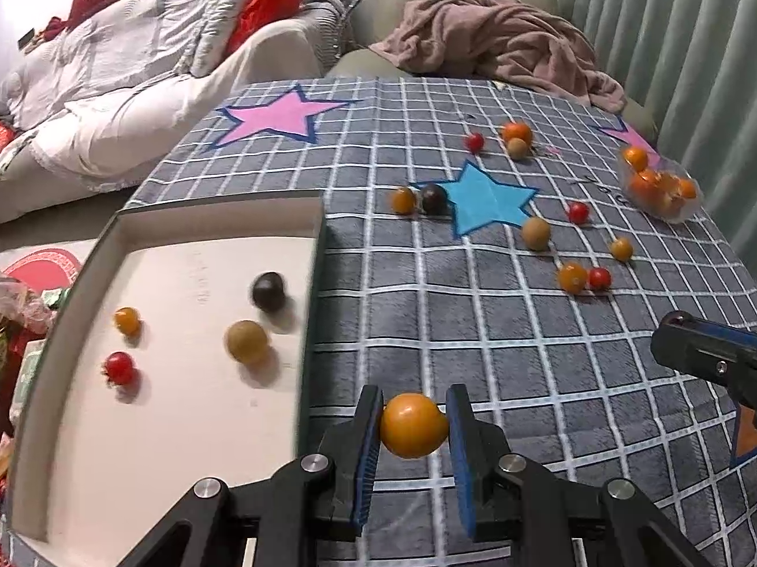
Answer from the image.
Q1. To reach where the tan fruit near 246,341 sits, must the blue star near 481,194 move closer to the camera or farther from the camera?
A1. Closer

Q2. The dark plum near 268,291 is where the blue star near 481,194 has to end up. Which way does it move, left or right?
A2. Left

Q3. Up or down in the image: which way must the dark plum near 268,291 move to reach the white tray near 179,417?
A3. Down

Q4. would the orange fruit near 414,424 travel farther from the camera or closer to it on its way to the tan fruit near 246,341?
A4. Farther

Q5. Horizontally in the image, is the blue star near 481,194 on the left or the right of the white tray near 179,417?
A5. Right

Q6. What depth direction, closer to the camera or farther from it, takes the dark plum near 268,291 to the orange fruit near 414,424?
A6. Closer

